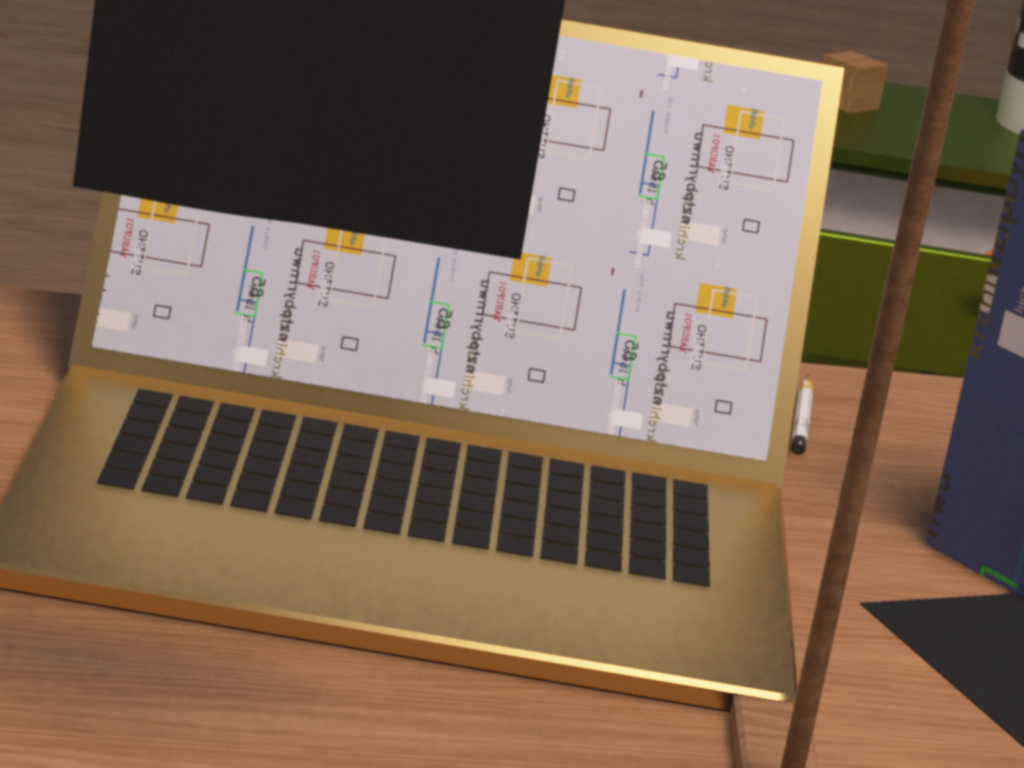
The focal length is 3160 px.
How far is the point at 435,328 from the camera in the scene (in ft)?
4.805

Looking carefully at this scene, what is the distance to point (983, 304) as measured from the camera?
1404 millimetres

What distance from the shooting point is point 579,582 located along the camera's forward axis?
132.0 centimetres

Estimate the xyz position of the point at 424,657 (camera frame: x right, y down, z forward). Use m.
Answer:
(-0.035, 0.108, 1.252)

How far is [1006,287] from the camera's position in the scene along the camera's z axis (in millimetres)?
1393

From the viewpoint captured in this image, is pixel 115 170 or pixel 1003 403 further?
pixel 1003 403

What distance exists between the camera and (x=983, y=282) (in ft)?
7.170

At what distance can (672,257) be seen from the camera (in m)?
1.477

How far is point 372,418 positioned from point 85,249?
2001 millimetres

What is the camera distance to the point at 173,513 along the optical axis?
1.319m

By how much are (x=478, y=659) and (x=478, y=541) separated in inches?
3.86

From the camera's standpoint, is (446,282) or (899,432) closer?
(446,282)

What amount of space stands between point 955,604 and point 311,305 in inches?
12.83

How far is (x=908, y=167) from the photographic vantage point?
233.8cm

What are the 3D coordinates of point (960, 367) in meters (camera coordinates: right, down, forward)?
(0.314, -0.012, 2.208)

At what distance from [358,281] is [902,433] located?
0.298m

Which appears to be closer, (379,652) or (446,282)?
(379,652)
